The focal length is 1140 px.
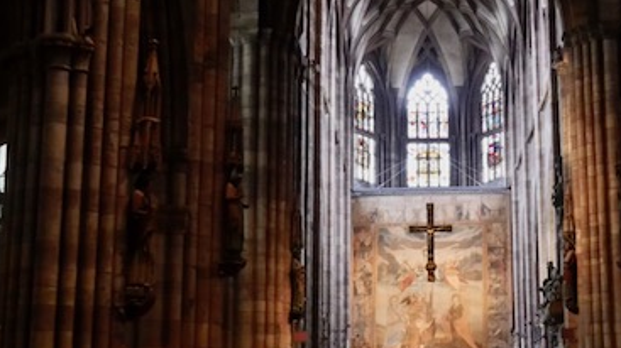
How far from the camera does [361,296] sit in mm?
48121

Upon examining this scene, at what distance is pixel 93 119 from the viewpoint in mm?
14081

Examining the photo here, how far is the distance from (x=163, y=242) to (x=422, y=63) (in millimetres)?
38153

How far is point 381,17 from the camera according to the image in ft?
165

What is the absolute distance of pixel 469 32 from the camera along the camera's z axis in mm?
52937

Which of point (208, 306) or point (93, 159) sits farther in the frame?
point (208, 306)

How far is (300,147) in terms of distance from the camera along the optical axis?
108ft

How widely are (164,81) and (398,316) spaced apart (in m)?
29.8

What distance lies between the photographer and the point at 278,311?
26.8m

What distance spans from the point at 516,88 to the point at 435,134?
1116 centimetres

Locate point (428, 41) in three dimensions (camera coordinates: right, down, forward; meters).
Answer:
(5.73, -6.43, 55.00)

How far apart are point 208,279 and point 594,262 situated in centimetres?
1025

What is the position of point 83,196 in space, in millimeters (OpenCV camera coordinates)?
(-2642, 269, 13794)

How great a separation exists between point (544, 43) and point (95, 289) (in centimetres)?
2505

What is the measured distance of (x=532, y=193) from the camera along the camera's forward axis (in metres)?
41.5

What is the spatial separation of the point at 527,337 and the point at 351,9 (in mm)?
14504

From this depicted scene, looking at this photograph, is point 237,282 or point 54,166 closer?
point 54,166

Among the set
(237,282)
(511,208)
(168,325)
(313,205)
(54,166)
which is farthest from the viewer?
(511,208)

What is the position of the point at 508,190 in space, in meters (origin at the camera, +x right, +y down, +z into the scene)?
(8.53, 0.69, 48.71)

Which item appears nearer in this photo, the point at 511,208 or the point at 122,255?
the point at 122,255

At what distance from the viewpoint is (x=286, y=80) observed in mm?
28335

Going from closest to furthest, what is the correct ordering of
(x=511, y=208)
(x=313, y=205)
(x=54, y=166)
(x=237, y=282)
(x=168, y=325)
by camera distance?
(x=54, y=166)
(x=168, y=325)
(x=237, y=282)
(x=313, y=205)
(x=511, y=208)

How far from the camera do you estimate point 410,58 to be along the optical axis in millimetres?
55531
